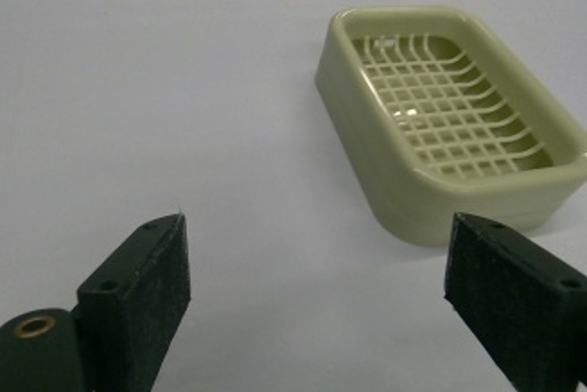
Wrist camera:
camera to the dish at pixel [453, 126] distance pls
174 millimetres.
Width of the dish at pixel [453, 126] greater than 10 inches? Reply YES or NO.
NO.
